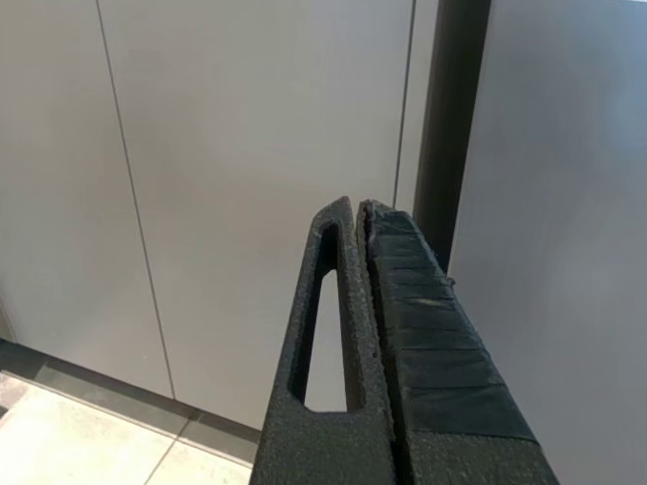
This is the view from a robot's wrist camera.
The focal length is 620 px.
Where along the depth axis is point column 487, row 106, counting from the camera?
~41.0 cm.
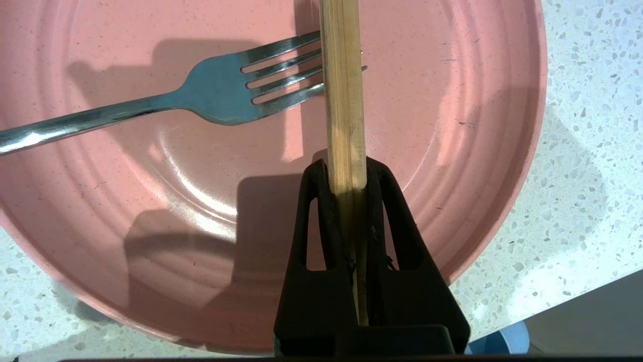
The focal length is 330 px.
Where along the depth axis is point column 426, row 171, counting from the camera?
~14.5 cm.
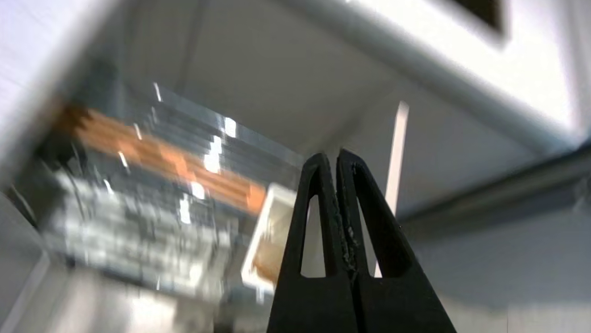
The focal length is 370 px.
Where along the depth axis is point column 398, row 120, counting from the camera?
~52.4 cm.
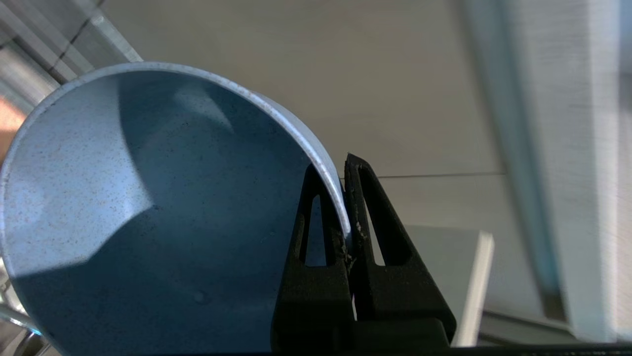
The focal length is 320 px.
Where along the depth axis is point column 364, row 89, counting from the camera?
~30.6 cm.
